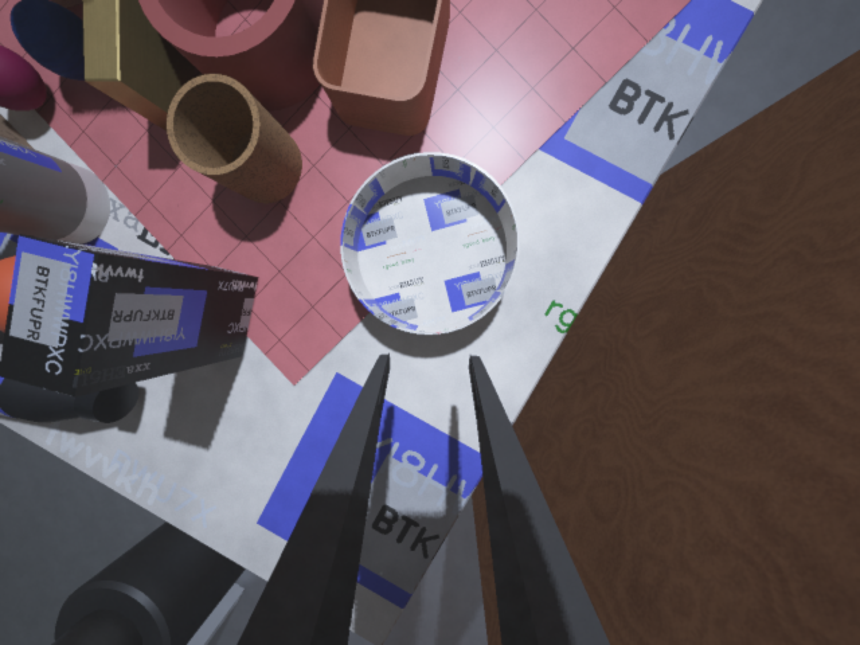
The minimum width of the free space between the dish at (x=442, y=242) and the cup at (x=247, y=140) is 2 inches.
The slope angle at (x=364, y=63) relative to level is 0°.
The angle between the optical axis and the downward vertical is 5°.
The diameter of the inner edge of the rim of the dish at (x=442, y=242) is 4 inches.
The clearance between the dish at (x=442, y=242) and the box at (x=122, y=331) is 3 inches.
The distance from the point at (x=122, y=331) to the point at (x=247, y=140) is 6 inches.
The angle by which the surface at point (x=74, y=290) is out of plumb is 90°.
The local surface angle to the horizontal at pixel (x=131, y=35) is 90°.
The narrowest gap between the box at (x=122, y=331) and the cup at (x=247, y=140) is 2 inches.
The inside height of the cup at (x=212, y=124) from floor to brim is 2 inches.
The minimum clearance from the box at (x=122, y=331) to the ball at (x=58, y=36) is 6 inches.
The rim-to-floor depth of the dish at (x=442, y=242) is 1 inch.
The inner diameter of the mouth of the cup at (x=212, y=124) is 2 inches.
